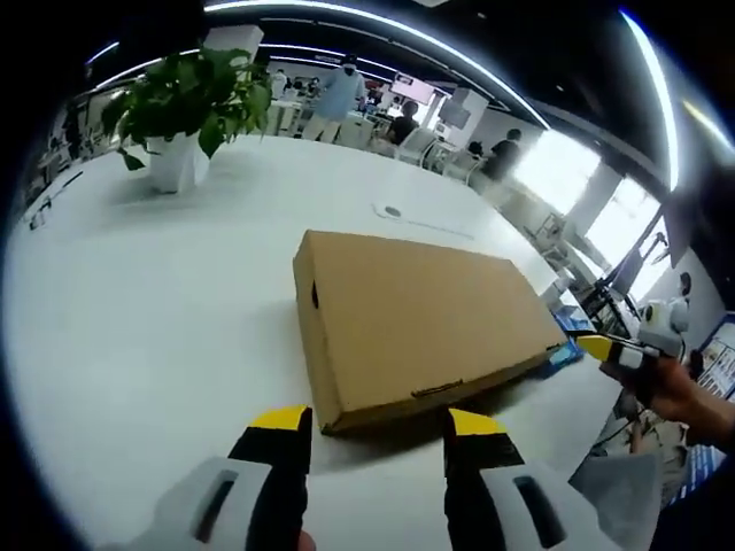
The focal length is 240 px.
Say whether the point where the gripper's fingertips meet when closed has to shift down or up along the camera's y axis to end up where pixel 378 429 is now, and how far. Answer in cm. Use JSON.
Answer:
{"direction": "down", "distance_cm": 6.6}

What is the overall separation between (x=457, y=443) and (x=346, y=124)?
3054 mm

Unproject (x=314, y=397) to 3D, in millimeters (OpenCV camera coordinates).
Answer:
(-54, 81, 184)

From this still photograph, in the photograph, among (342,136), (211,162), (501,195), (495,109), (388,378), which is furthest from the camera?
(495,109)

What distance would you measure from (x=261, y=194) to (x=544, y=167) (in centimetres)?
509.1

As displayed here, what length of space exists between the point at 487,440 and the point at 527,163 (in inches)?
210.73

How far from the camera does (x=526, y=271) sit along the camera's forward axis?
59.9cm

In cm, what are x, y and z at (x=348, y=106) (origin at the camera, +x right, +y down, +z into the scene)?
(-32.4, -204.3, 194.5)

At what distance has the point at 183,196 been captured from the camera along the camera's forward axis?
0.31 m

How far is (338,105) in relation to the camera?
187.6cm

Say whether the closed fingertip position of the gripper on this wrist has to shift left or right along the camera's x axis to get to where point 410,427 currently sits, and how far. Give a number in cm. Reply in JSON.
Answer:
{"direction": "right", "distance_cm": 3.2}

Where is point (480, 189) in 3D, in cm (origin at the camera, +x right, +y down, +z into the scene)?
(146.3, -158.0, 302.6)

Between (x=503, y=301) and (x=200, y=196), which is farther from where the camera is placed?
(x=200, y=196)

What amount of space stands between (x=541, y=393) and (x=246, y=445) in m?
0.38

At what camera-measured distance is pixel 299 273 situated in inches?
8.12

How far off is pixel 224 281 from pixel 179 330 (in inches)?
3.19

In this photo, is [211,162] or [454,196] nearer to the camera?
[211,162]

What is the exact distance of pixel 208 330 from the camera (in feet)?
0.64

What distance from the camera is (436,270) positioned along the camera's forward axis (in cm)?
22.2

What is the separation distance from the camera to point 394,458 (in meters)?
0.18

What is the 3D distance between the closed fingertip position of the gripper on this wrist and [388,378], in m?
0.01

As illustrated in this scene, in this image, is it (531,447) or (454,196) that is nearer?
(531,447)

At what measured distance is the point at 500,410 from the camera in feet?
0.81

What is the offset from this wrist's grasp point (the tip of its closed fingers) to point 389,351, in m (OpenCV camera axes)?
(0.009, -0.018, 0.023)

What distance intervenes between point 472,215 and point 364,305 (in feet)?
2.39

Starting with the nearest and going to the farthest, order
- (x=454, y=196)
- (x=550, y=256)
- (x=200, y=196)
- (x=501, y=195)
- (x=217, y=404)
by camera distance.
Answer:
(x=217, y=404) < (x=200, y=196) < (x=454, y=196) < (x=550, y=256) < (x=501, y=195)

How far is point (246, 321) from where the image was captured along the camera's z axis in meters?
0.22
